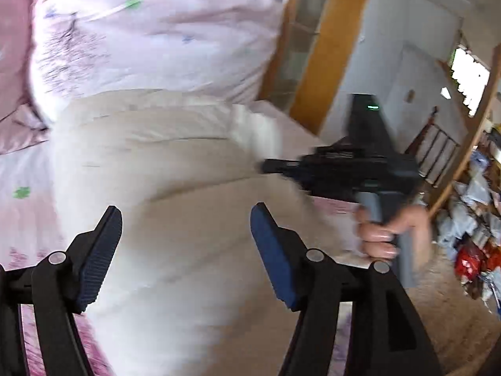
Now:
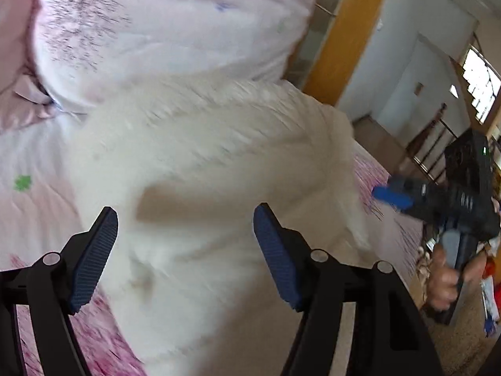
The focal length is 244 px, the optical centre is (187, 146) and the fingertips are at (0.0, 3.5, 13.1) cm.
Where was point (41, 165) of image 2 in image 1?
[38, 179]
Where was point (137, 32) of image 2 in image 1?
[115, 67]
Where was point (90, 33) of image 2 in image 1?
[76, 69]
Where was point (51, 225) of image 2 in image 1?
[45, 228]
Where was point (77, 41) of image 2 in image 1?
[66, 75]
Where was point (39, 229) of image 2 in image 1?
[36, 231]
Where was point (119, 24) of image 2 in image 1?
[100, 60]
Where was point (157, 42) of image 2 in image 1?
[133, 73]
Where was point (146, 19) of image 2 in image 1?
[122, 55]
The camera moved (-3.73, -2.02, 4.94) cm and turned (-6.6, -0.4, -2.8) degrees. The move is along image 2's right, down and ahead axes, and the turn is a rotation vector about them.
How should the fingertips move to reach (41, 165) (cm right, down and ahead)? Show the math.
Same point in image 1: (38, 179)
Lens distortion: too large to triangulate
Depth ≈ 22.7 cm
Right of the camera ≈ -15.6 cm
Down from the camera ≈ 2.0 cm
Offset = (right, down, depth) - fingertips = (-15.6, 2.0, 22.7) - (0.0, 3.5, 13.1) = (-15.6, -1.5, 9.6) cm
Between the fingers? no
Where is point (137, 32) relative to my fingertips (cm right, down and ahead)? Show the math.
Same point in image 1: (115, 67)
Lens distortion: large, but it has little effect on this depth
With the camera's turn undone = (115, 67) rotated by (6.6, 0.4, 2.8) degrees = (118, 31)
Parallax in x = 118 - 137 = -19 px
Pixels from centre = 118 - 187 = -69 px
Depth = (focal length * move right - pixels from centre * move ahead) / parallax = (244 * (-3.73) - (-69) * 4.94) / (-19) = (-910.12 - (-340.86)) / (-19) = -569.26 / (-19) = 30.0 cm
Right of the camera ≈ -6.8 cm
Down from the camera ≈ -15.4 cm
Offset = (right, down, depth) - fingertips = (-6.8, -15.4, 30.0) - (0.0, 3.5, 13.1) = (-6.8, -18.9, 16.9) cm
Between the fingers? no
